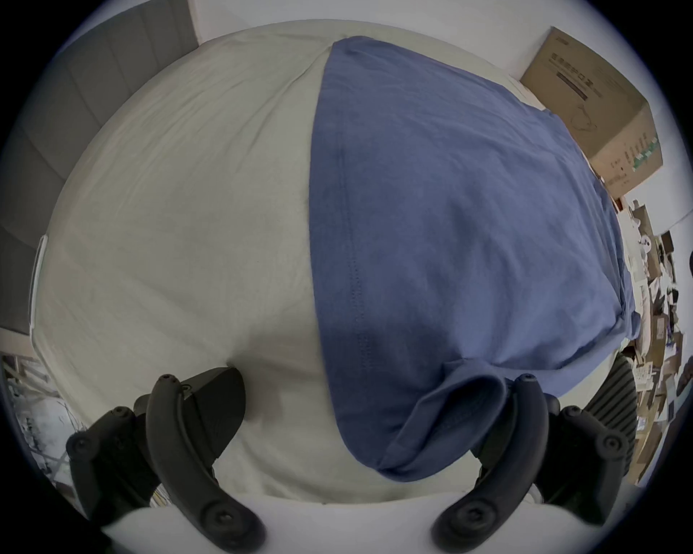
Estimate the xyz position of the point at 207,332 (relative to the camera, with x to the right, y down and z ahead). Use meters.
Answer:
(-0.061, 0.024, 0.075)

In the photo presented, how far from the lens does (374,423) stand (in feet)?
0.22

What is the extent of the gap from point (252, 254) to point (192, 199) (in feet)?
0.18

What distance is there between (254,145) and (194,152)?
0.05m

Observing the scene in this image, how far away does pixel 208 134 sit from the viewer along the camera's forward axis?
0.10 m

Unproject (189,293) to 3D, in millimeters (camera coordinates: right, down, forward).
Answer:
(-73, 7, 78)

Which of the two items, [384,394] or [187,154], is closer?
[384,394]

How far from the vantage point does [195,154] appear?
9.2 centimetres

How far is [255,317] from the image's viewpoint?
7.8 centimetres

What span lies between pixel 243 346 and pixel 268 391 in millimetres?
21

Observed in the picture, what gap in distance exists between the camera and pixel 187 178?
89mm

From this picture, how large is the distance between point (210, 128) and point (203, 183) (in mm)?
53

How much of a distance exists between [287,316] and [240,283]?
2.5 cm

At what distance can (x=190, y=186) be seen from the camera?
0.09m

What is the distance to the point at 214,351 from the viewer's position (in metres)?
0.07

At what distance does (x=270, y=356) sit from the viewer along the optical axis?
0.07 m

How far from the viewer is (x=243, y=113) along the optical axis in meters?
0.10

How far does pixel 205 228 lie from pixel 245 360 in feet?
0.21

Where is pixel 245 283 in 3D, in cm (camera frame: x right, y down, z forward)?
(-4.2, 0.2, 7.9)
